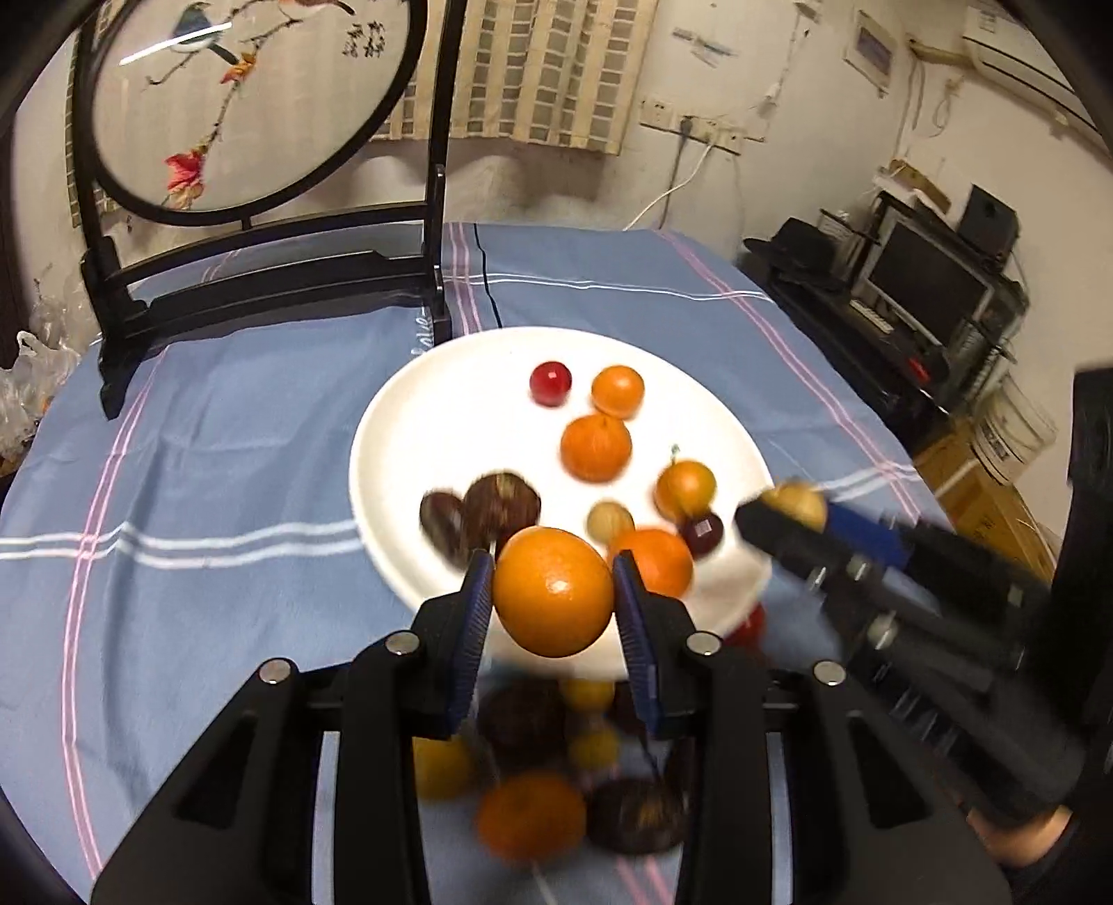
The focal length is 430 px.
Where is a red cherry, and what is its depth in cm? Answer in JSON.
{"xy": [551, 383], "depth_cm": 28.7}
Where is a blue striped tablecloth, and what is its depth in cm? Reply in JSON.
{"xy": [210, 452], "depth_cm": 23.1}
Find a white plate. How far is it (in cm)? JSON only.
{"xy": [430, 445], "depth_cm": 26.0}
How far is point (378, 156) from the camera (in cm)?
74.0
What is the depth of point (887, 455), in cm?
32.6
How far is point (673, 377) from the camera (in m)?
0.317
